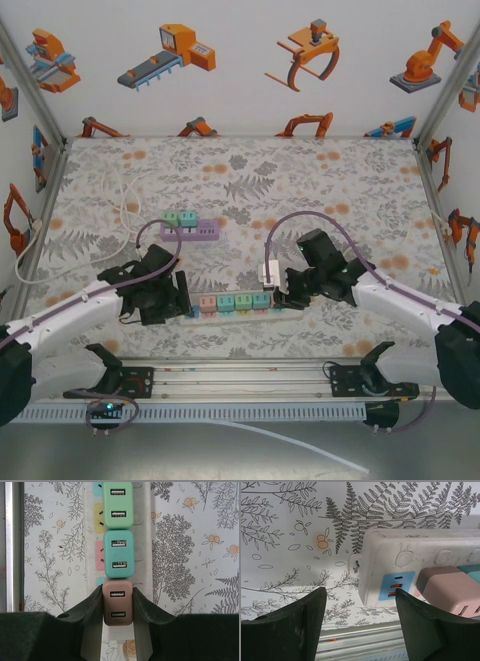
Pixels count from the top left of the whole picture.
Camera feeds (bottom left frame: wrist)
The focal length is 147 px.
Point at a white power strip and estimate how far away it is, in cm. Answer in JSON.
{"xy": [143, 531], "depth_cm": 16.9}
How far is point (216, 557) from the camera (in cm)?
20.9
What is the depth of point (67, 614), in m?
0.077
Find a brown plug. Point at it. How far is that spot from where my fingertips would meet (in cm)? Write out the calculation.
Where the fingertips would meet: at (118, 589), depth ≈ 14.9 cm
Brown plug: at (118, 610), depth ≈ 12.5 cm
Forward = object depth - fingertip depth = 12.5 - 14.9 = -2.4 cm
Right of the fingertips ≈ 0.0 cm
Down from the fingertips ≈ 1.5 cm
Distance = √(forward² + right² + down²) = √((-2.4)² + 0.0² + 1.5²) = 2.8 cm
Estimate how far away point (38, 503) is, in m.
0.188
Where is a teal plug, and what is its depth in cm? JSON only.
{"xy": [118, 554], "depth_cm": 12.3}
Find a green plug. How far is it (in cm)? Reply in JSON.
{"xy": [117, 504], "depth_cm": 12.1}
